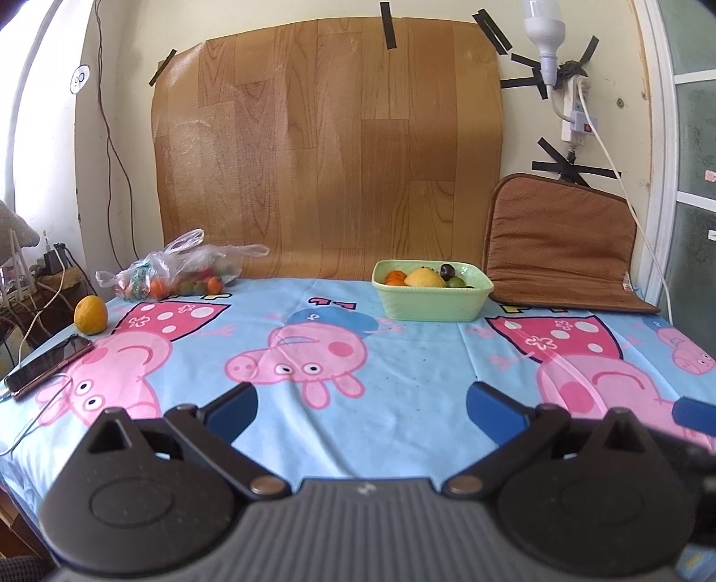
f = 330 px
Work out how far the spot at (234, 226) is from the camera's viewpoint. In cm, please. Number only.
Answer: 66.9
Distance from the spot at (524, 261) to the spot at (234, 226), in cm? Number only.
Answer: 61.1
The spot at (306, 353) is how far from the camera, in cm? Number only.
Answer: 37.5
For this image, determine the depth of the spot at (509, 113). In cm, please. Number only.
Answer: 52.3
